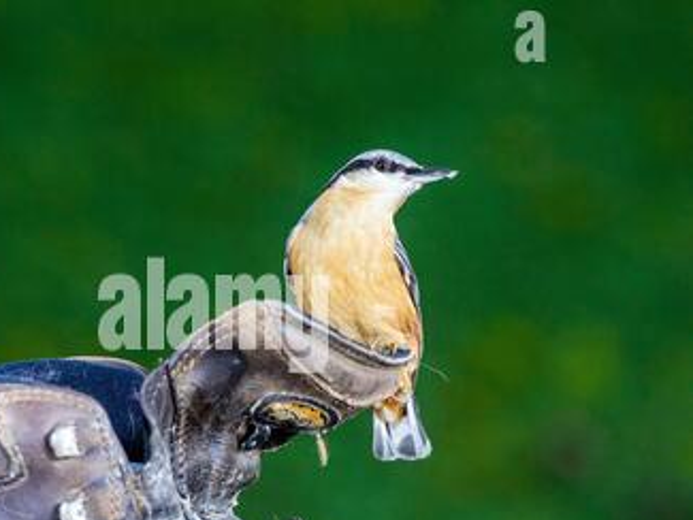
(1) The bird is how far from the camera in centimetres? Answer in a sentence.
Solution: Seen from the camera, the bird lies at a depth of 153 cm.
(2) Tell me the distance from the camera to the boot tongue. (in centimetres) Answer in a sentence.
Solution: The estimated depth of the boot tongue from the camera is 137 cm.
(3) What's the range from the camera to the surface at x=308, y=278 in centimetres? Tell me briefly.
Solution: The surface at x=308, y=278 sits 157 cm from the camera.
